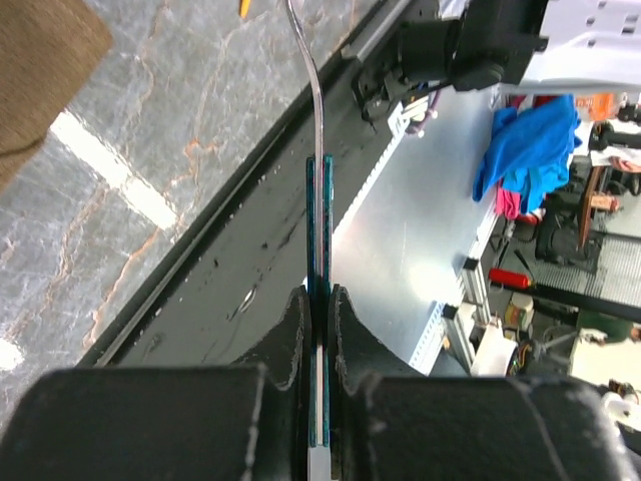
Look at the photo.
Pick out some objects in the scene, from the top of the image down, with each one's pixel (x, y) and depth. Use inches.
brown cloth: [49, 49]; 7.1 in
blue cloth: [530, 150]; 28.7 in
pink cloth: [508, 202]; 34.6 in
red cylindrical object: [497, 276]; 159.1 in

